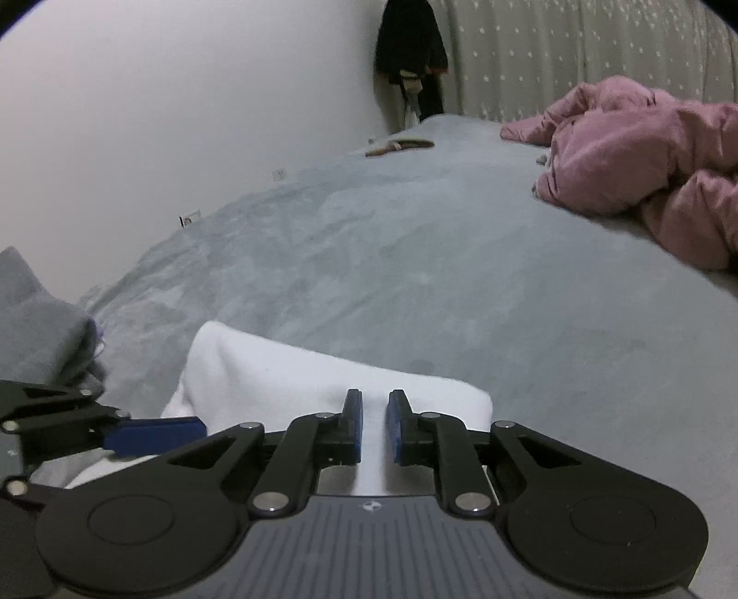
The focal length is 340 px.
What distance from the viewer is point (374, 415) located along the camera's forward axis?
0.454 ft

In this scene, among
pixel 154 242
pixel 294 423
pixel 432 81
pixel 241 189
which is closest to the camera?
pixel 294 423

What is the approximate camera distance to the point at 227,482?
0.061m

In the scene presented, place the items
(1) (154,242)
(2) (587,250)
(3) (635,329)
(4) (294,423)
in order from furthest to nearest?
(1) (154,242), (2) (587,250), (3) (635,329), (4) (294,423)

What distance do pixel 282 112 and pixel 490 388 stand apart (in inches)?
63.78

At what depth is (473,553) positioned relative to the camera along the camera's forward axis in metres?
0.042

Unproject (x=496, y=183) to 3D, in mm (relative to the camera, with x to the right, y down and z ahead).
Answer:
(208, -225, 512)

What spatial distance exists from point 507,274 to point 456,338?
99 millimetres

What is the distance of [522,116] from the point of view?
185.3cm

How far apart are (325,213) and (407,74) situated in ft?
6.600

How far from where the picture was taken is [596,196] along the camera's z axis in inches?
14.30

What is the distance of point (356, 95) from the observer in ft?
6.054

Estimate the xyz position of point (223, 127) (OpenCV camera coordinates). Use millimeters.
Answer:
(-585, -759, 1111)

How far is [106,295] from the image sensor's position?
0.313 metres

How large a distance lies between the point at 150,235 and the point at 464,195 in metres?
1.028

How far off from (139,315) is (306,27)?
1831 mm

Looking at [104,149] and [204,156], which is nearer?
[104,149]

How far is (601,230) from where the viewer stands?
34.4 centimetres

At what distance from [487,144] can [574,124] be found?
17.89 inches

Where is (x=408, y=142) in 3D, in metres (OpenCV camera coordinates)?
(0.105, -0.495, 0.868)

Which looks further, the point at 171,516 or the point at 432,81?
the point at 432,81

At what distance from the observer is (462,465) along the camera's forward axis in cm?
6.9

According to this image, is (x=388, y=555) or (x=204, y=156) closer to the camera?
(x=388, y=555)
